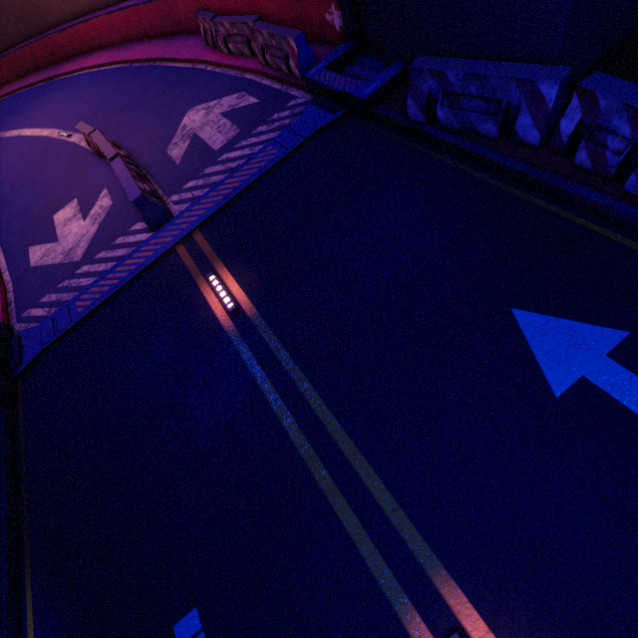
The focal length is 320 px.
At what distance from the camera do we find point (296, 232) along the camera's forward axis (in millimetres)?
6207

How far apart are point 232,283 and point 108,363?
2.94 metres

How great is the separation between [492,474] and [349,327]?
254cm

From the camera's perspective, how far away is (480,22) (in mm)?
5176

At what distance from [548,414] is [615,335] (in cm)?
124

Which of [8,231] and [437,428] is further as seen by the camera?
[8,231]

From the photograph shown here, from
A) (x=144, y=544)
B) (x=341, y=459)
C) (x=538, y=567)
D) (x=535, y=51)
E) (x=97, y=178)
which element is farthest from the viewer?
(x=97, y=178)

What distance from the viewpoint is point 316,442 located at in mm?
4266

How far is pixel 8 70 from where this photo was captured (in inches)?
840

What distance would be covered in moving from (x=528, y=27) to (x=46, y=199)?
14.0 meters

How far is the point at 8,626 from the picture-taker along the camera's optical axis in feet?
14.3

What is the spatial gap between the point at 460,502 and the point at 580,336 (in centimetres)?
242

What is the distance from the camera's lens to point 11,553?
492 centimetres

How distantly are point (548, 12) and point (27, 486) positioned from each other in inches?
432

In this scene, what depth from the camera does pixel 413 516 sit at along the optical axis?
140 inches

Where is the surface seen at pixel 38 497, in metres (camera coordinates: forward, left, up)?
(5.36, 4.72, -3.01)

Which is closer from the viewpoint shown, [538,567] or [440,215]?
[538,567]

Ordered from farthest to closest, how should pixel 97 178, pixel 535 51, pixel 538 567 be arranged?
pixel 97 178 > pixel 535 51 > pixel 538 567

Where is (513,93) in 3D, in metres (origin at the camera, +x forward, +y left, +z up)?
(4.80, -2.93, 3.40)

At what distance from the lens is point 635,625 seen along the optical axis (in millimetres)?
2697

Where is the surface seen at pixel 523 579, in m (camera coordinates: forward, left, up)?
(3.04, -1.95, -2.48)

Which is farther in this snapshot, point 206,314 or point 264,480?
point 206,314

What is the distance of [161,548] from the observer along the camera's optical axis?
169 inches
